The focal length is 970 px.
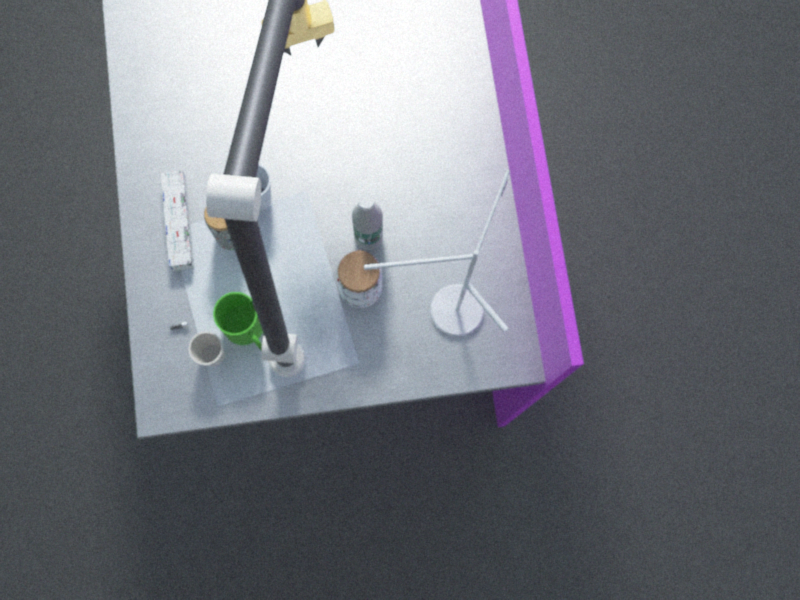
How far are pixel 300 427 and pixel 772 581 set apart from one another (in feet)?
4.531

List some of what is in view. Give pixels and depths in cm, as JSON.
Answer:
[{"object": "box", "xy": [177, 220], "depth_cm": 195.4}, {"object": "cup", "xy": [206, 349], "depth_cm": 193.1}]

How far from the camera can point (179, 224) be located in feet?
6.404

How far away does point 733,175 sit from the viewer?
9.674 feet

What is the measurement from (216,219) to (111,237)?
1.153 metres

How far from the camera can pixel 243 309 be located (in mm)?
1950

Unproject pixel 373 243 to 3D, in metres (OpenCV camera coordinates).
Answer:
(-0.053, -0.113, 1.945)

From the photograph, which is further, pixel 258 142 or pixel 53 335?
pixel 53 335

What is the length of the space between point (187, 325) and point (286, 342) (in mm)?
300

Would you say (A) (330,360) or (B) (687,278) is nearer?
(A) (330,360)

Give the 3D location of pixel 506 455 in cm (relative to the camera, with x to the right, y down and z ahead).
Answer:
(30.2, 44.1, 275.4)

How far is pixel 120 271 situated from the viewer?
2858mm

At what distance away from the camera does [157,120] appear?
204.2 centimetres

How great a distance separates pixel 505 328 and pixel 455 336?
0.826 feet

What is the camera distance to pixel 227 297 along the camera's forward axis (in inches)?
73.23

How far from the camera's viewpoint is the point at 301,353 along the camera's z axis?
74.81 inches

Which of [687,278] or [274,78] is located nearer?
[274,78]

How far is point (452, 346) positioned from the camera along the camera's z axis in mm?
1944
